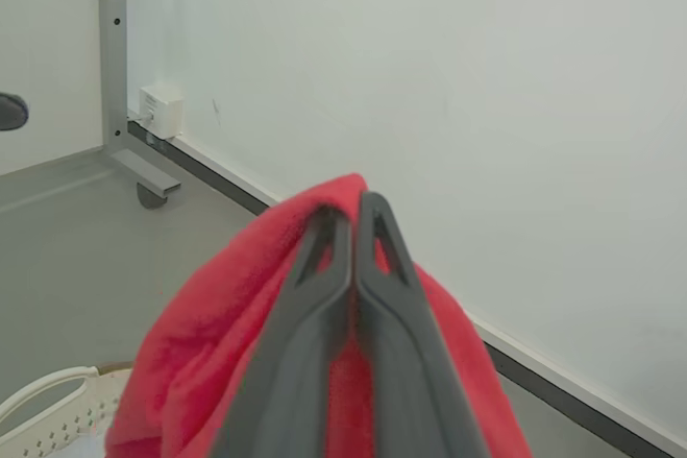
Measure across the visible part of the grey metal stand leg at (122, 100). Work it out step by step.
Physical size ≈ 34.7 cm
Edges: (99, 20), (154, 208)
Size in the image = sqrt((154 - 99)^2 + (208 - 20)^2) = 196 px
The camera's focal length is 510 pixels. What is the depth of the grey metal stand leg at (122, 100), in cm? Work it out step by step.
Depth = focal length * physical size / size in the image = 510 * 34.7 / 196 = 90.3 cm
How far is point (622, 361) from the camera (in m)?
0.698
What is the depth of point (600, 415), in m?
0.733
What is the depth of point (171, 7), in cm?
99.8
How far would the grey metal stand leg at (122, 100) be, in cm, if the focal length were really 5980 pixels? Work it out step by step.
Depth = focal length * physical size / size in the image = 5980 * 34.7 / 196 = 1058.7 cm
